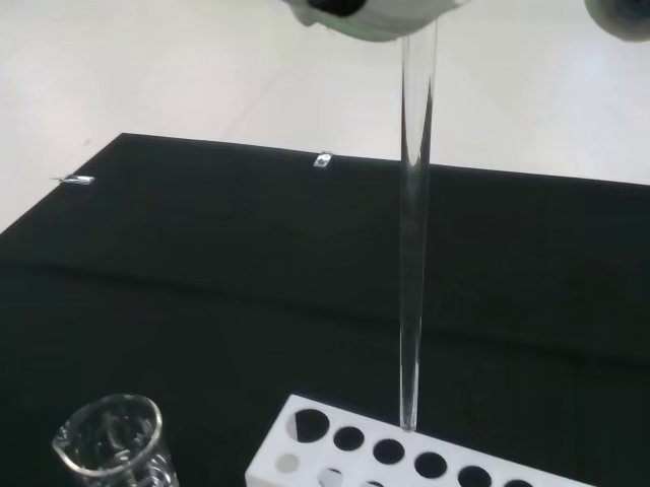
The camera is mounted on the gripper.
(1) What distance is the spot at (479, 136) from the camera at, in cm? No need to be exact.
Solution: About 97 centimetres
(2) How far off is the rack located at (294, 457) from the spot at (479, 136), in cm? No need to be exact.
Solution: About 69 centimetres
(3) Please report how much more distance separates the camera from the spot at (45, 279) than from the rack located at (294, 457). Give it in cm. No need to be exact.
Solution: About 30 centimetres
(4) Work out which of the spot at (225, 216) and the spot at (56, 329) is closer to the camera.
Solution: The spot at (56, 329)
(5) Find the depth of the spot at (485, 223). Give it in cm. No need to be exact.
Solution: About 78 centimetres
(6) How far is the spot at (225, 216) to the spot at (485, 223), in cm? No need to be exact.
Solution: About 33 centimetres
(7) Would you say the spot at (257, 277) lies more than 100 centimetres from where the camera is?
Solution: No
